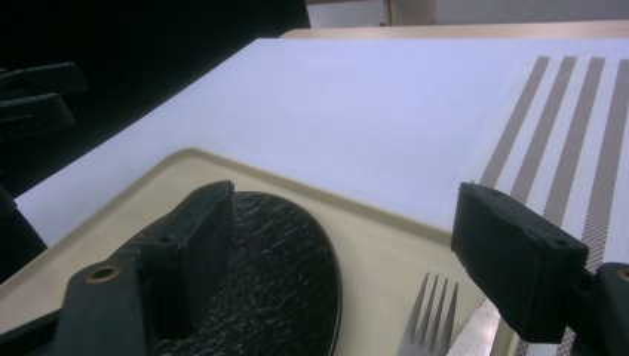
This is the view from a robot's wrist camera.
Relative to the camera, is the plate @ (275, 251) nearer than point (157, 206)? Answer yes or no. yes
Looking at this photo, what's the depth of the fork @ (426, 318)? 190 millimeters
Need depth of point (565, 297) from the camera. 68 millimeters
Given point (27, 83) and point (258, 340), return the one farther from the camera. point (27, 83)
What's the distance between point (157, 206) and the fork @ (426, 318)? 278 millimeters
